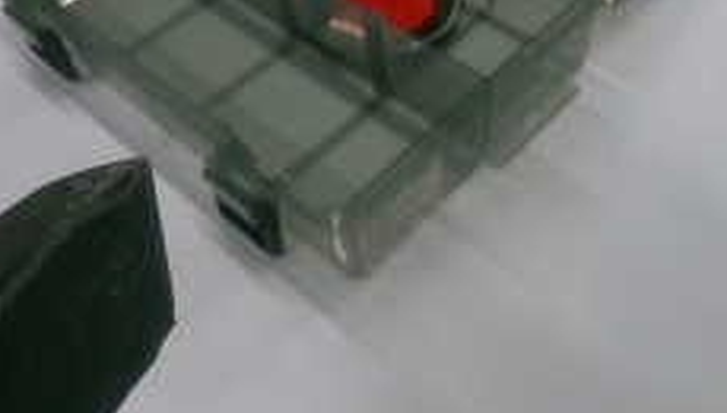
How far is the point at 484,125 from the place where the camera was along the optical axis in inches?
8.63

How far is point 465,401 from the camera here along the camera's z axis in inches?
7.53

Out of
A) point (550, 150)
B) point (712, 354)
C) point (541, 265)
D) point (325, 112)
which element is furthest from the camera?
point (325, 112)

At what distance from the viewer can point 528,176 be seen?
0.758 feet

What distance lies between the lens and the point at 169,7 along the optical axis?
302 mm

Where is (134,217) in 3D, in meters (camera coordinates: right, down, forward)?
(-0.025, 0.001, 0.082)

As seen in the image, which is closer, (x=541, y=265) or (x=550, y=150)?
(x=541, y=265)

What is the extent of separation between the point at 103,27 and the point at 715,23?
0.252m

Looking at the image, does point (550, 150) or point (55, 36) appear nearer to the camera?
point (550, 150)

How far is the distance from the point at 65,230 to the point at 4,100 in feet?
0.786

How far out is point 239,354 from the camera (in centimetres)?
21.0

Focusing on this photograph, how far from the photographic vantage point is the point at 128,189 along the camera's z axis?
0.081 m

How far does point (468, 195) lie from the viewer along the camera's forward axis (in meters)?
0.231

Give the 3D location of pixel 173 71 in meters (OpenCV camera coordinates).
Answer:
(-0.073, -0.053, 0.280)

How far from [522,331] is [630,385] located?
0.111 feet

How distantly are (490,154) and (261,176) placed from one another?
0.082m

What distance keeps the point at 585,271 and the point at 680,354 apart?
0.037 m

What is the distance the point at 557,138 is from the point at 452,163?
0.050 m

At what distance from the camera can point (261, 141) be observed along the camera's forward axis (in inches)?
9.95

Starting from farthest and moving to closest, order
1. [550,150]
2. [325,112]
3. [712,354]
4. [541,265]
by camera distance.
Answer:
[325,112] → [550,150] → [541,265] → [712,354]

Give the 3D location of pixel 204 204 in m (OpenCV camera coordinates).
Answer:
(-0.052, -0.001, 0.241)

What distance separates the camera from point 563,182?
0.228m

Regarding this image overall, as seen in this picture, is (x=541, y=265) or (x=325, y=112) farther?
(x=325, y=112)
